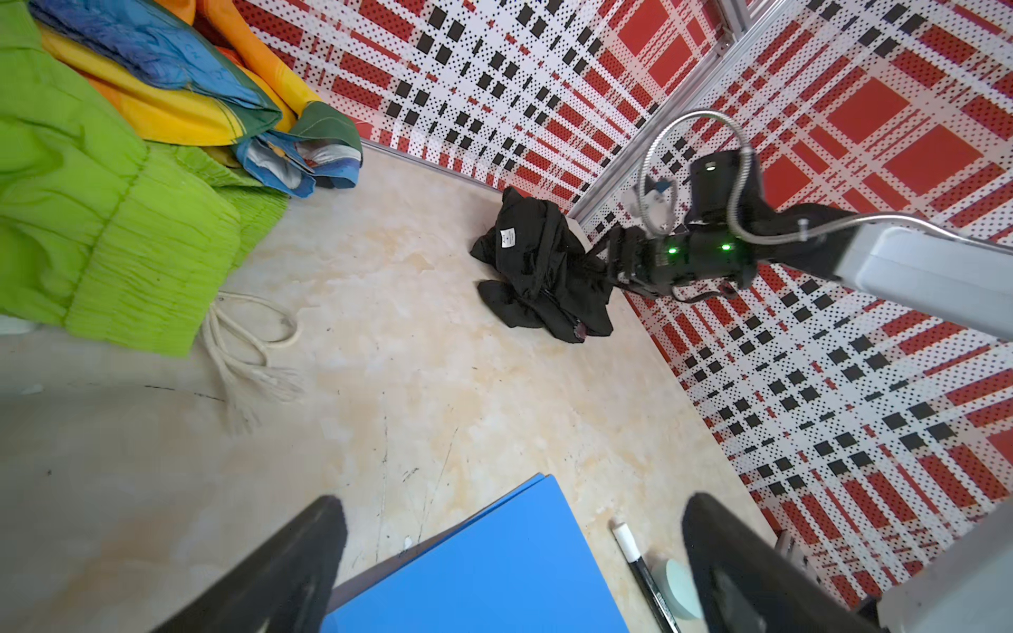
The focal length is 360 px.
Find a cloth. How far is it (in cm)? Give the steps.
Position in the image: (554, 293)
Edges: (495, 223), (586, 335)
Size in the image = sqrt((586 - 495)**2 + (335 - 223)**2) = 144 px
Real size ~ 20.9 cm
Distance = focal length * real size / size in the image = 360 * 20.9 / 144 = 52.2 cm
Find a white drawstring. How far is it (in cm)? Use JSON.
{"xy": [248, 379], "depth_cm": 25.0}
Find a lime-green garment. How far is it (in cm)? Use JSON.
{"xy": [132, 222], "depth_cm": 16.0}
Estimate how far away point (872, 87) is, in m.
0.563
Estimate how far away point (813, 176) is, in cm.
61.1
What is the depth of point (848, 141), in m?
0.582
